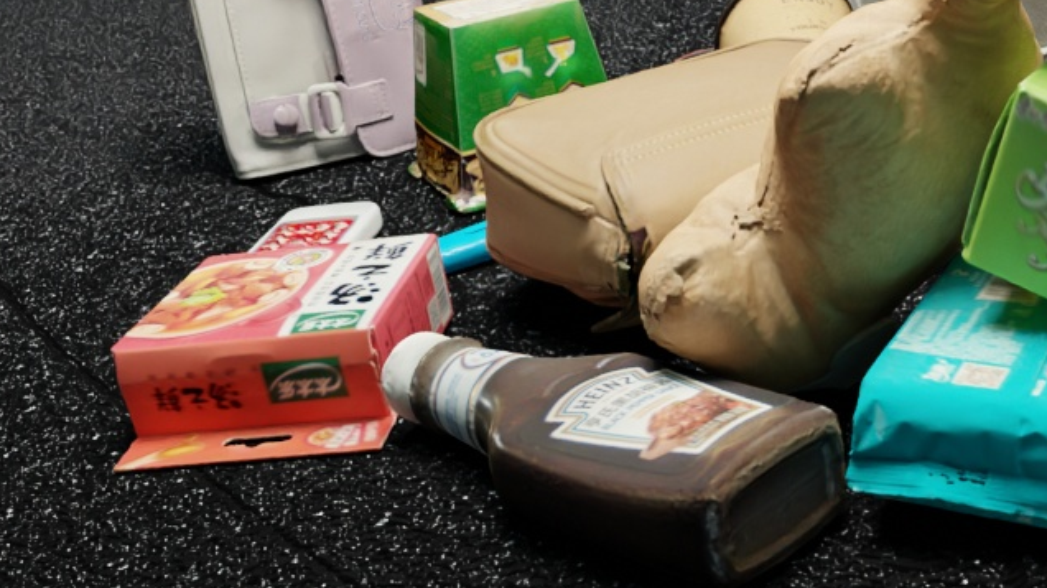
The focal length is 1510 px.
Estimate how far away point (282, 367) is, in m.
0.62
